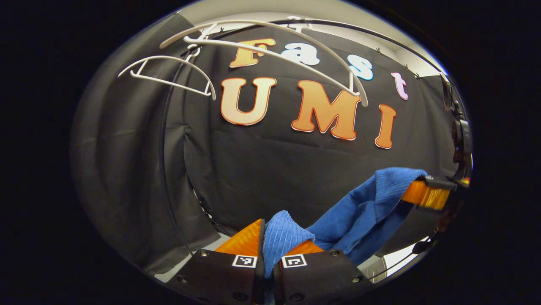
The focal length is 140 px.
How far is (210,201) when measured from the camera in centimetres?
83.6

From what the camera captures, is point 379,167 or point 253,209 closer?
point 379,167

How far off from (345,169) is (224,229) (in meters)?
0.977

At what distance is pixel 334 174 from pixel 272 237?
2.127 ft

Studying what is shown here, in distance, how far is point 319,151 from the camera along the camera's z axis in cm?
64.0

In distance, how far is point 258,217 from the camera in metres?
0.772

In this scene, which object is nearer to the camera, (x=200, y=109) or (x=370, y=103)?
(x=370, y=103)

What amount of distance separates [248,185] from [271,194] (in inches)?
5.62

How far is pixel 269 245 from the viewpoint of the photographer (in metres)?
0.079

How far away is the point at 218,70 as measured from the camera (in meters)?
0.654

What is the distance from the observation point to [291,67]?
1.917ft

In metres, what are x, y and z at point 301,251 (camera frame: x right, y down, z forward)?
(0.024, 0.082, 0.073)

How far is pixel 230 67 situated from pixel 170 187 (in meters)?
0.904

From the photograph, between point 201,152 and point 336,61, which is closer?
point 336,61

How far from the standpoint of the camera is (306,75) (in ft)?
1.903

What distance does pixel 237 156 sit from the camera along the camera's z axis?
2.424 feet

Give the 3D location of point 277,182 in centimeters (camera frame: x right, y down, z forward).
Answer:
(4.0, 17.3, 71.2)

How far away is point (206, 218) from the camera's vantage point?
81.3 cm

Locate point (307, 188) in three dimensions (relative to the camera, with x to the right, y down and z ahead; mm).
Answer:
(205, 207, 680)

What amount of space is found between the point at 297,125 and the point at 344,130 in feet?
0.808

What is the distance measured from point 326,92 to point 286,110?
24.3cm
